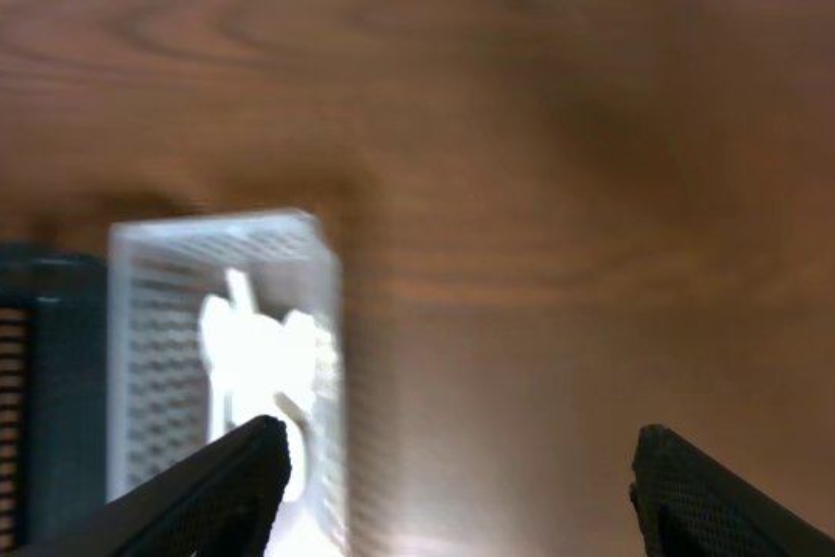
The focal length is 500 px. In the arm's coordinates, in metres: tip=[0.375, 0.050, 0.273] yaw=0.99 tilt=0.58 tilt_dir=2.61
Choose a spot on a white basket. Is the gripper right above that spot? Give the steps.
White basket: pixel (172, 256)
Spot straight below the gripper: (472, 378)
Offset right in the picture ≈ -0.207 m
Offset up in the picture ≈ 0.084 m
Picture right, in the arm's axes = (cos(yaw), sin(yaw)) = (cos(0.99), sin(0.99)) = (0.549, 0.836)
Picture up, in the arm's axes = (-sin(yaw), cos(yaw)) = (-0.836, 0.549)
Move = offset right * picture right + offset up * picture up = -0.207 * (0.549, 0.836) + 0.084 * (-0.836, 0.549) = (-0.184, -0.127) m
New position = tip + move = (0.375, 0.050) + (-0.184, -0.127) = (0.191, -0.077) m
Length of the move = sqrt((-0.184)^2 + (-0.127)^2) = 0.224 m
Lined up (within 0.02 m)? 0.224 >= 0.02, so no
